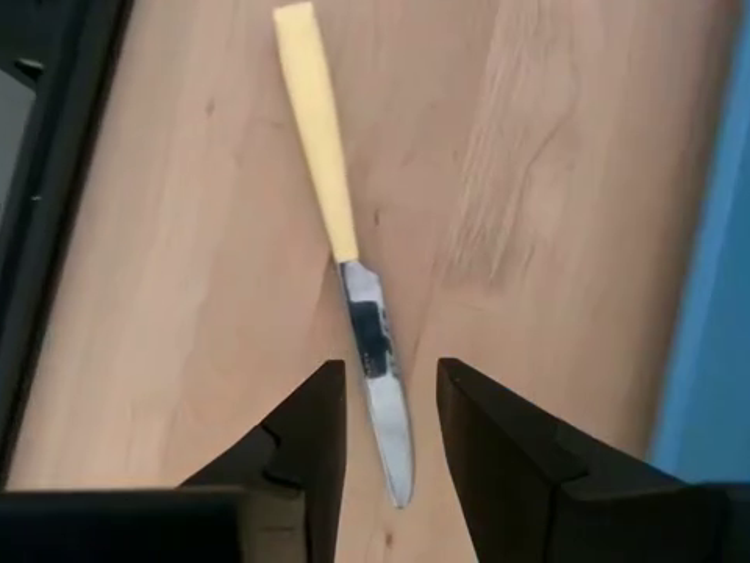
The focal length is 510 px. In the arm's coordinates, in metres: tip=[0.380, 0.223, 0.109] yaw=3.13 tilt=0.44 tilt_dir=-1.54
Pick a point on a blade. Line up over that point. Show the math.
Blade: pixel (380, 363)
Where the gripper would land: (370, 355)
Offset right in the picture ~ 0.004 m
Offset up in the picture ~ -0.003 m
Picture right, in the arm's axes = (cos(yaw), sin(yaw)) = (cos(3.13), sin(3.13)) = (-1.000, 0.012)
Picture up, in the arm's axes = (-sin(yaw), cos(yaw)) = (-0.012, -1.000)
Move = offset right * picture right + offset up * picture up = 0.004 * (-1.000, 0.012) + (-0.003) * (-0.012, -1.000) = (-0.004, 0.003) m
Target = tip + move = (0.380, 0.223) + (-0.004, 0.003) = (0.376, 0.226) m
Length of the move = sqrt((-0.004)**2 + 0.003**2) = 0.005 m
Lined up before the move (within 0.02 m)? 0.005 < 0.02, so yes
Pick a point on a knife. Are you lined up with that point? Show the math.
Knife: pixel (360, 297)
Where the gripper would land: (370, 355)
Offset right in the picture ~ -0.004 m
Offset up in the picture ~ 0.025 m
Picture right, in the arm's axes = (cos(yaw), sin(yaw)) = (cos(3.13), sin(3.13)) = (-1.000, 0.012)
Picture up, in the arm's axes = (-sin(yaw), cos(yaw)) = (-0.012, -1.000)
Move = offset right * picture right + offset up * picture up = -0.004 * (-1.000, 0.012) + 0.025 * (-0.012, -1.000) = (0.004, -0.025) m
Target = tip + move = (0.380, 0.223) + (0.004, -0.025) = (0.384, 0.198) m
Length of the move = sqrt(0.004**2 + (-0.025)**2) = 0.025 m
Lined up (within 0.02 m)? 0.025 >= 0.02, so no
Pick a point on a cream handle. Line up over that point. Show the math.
Cream handle: pixel (314, 127)
Where the gripper would land: (370, 355)
Offset right in the picture ~ -0.023 m
Offset up in the picture ~ 0.097 m
Picture right, in the arm's axes = (cos(yaw), sin(yaw)) = (cos(3.13), sin(3.13)) = (-1.000, 0.012)
Picture up, in the arm's axes = (-sin(yaw), cos(yaw)) = (-0.012, -1.000)
Move = offset right * picture right + offset up * picture up = -0.023 * (-1.000, 0.012) + 0.097 * (-0.012, -1.000) = (0.022, -0.097) m
Target = tip + move = (0.380, 0.223) + (0.022, -0.097) = (0.402, 0.126) m
Length of the move = sqrt(0.022**2 + (-0.097)**2) = 0.099 m
Lined up before the move (within 0.02 m)? 0.099 >= 0.02, so no
